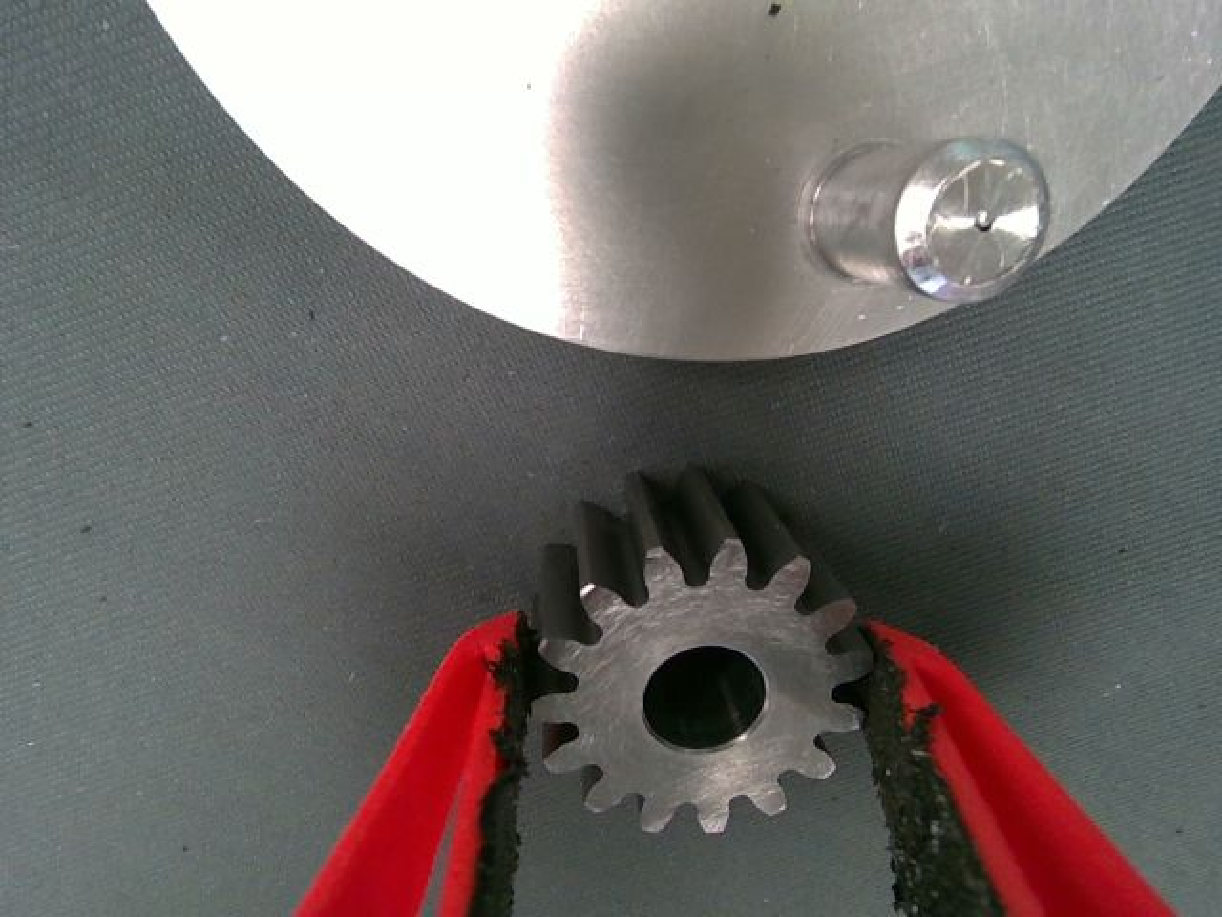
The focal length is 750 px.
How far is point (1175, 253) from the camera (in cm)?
10.2
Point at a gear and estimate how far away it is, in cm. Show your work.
Pixel: (690, 619)
Edge pixels: (538, 647), (868, 653)
Span in the image = √((868 - 538)² + (653 - 647)²) = 330 px
Actual span ≈ 3.8 cm
Distance = focal length × actual span / span in the image = 750 × 3.8 / 330 = 8.6 cm
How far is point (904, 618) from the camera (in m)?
0.119
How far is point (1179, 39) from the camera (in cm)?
8.6
